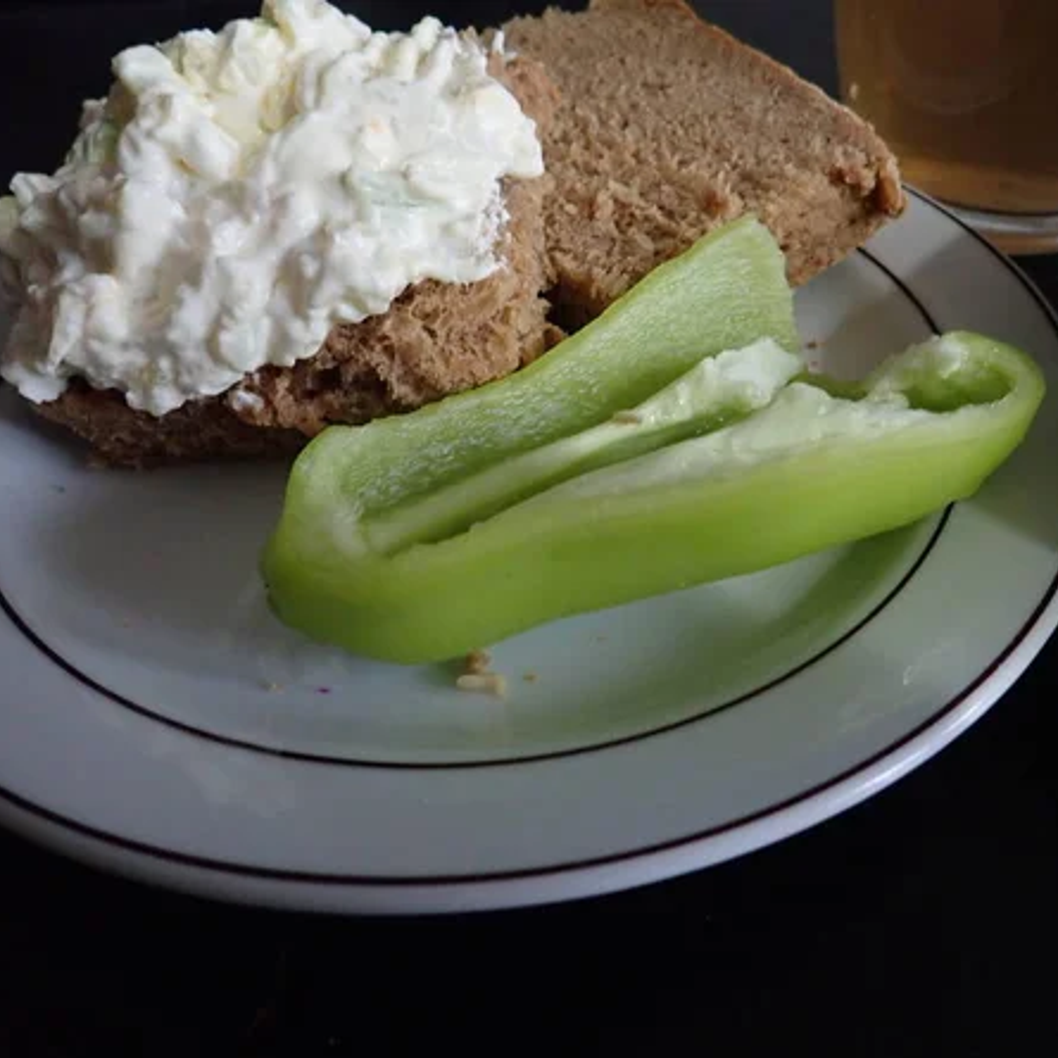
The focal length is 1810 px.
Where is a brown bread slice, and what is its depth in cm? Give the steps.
Pixel: (360, 355)
Opposite edges: (112, 464), (540, 250)
Size in the image = √((540 - 112)² + (464 - 250)²) = 479 px
Real size ≈ 7.7 cm
Distance from the camera = focal length · real size / size in the image = 1810 · 7.7 / 479 = 29.1 cm
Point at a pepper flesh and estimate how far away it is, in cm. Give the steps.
Pixel: (681, 512)
Opposite edges: (296, 626), (1037, 398)
Size in the image = √((1037 - 296)² + (626 - 398)²) = 775 px
Real size ≈ 11.3 cm
Distance from the camera = focal length · real size / size in the image = 1810 · 11.3 / 775 = 26.4 cm
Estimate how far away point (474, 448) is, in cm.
27.6
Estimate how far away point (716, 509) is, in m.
0.260
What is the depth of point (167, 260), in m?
0.277
